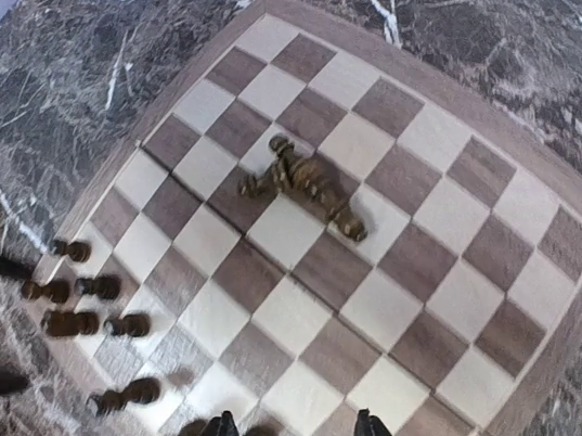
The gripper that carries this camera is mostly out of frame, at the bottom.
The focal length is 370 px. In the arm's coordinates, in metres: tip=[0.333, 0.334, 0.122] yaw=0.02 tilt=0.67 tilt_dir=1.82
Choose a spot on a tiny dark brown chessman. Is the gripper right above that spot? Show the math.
Tiny dark brown chessman: at (56, 290)
Spot straight below the gripper: (325, 386)
Error right in the image ≈ -0.166 m
Error up in the image ≈ 0.046 m
Image right, in the arm's axes = (cos(yaw), sin(yaw)) = (cos(0.02), sin(0.02)) = (1.000, 0.020)
Image up, in the arm's axes = (-sin(yaw), cos(yaw)) = (-0.020, 1.000)
Move = error right × image right + error up × image up = -0.166 × (1.000, 0.020) + 0.046 × (-0.020, 1.000) = (-0.167, 0.043) m
Target = tip + move = (0.333, 0.334) + (-0.167, 0.043) = (0.166, 0.377) m
Distance to move = √((-0.167)² + 0.043²) = 0.172 m
Lined up (within 0.02 m)? 0.172 ≥ 0.02, so no
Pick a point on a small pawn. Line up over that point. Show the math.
Small pawn: at (78, 252)
Spot straight below the gripper: (325, 386)
Error right in the image ≈ -0.147 m
Error up in the image ≈ 0.070 m
Image right, in the arm's axes = (cos(yaw), sin(yaw)) = (cos(0.02), sin(0.02)) = (1.000, 0.020)
Image up, in the arm's axes = (-sin(yaw), cos(yaw)) = (-0.020, 1.000)
Move = error right × image right + error up × image up = -0.147 × (1.000, 0.020) + 0.070 × (-0.020, 1.000) = (-0.148, 0.067) m
Target = tip + move = (0.333, 0.334) + (-0.148, 0.067) = (0.185, 0.401) m
Distance to move = √((-0.148)² + 0.067²) = 0.162 m
Lined up before moving (within 0.02 m)? 0.162 ≥ 0.02, so no
